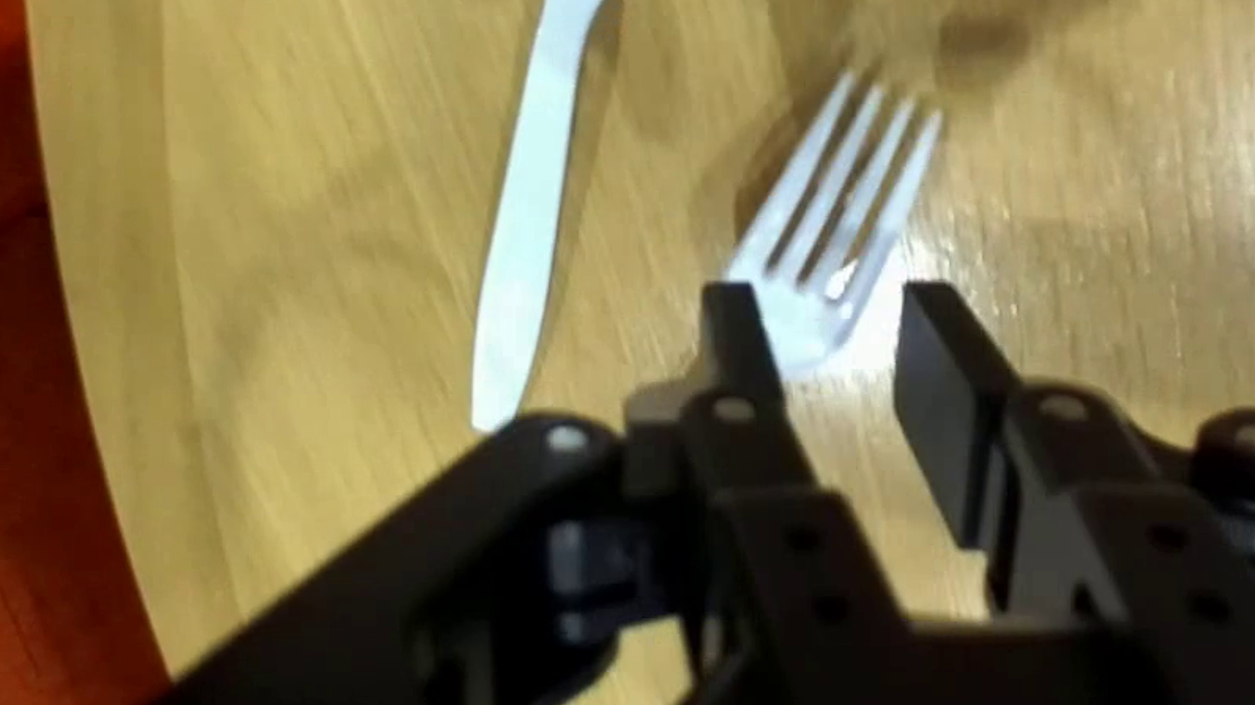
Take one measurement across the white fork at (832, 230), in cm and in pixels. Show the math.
Real span ≈ 2.3 cm
Opposite edges: (767, 197), (886, 258)
Apparent span = sqrt((886 - 767)^2 + (258 - 197)^2) = 134 px
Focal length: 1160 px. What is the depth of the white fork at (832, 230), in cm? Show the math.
Distance = focal length * real span / apparent span = 1160 * 2.3 / 134 = 19.9 cm
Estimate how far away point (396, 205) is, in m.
0.227
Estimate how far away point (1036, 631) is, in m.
0.096
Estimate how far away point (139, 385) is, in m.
0.270
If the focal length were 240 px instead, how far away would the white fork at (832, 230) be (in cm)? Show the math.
Distance = focal length * real span / apparent span = 240 * 2.3 / 134 = 4.1 cm
